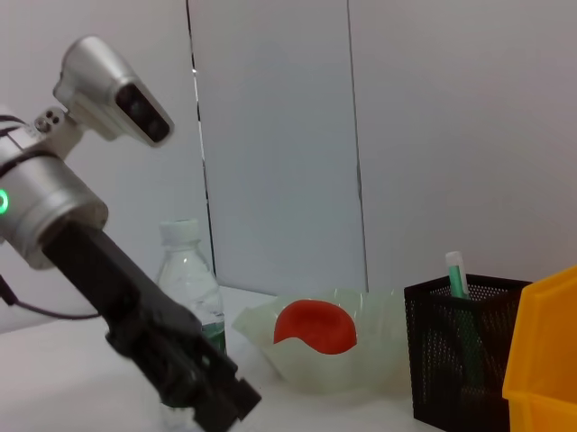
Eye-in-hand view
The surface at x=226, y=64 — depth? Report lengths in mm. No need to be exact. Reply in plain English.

Along the camera's viewing axis, the surface at x=226, y=64 is 940 millimetres out.

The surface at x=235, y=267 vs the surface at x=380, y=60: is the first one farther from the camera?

yes

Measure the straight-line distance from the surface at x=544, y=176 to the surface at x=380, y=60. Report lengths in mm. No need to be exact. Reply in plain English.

The distance from the surface at x=544, y=176 to the surface at x=380, y=60 is 252 millimetres.

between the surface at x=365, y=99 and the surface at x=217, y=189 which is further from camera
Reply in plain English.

Ranking the surface at x=365, y=99 and the surface at x=217, y=189 by depth, the farther comes out as the surface at x=217, y=189.

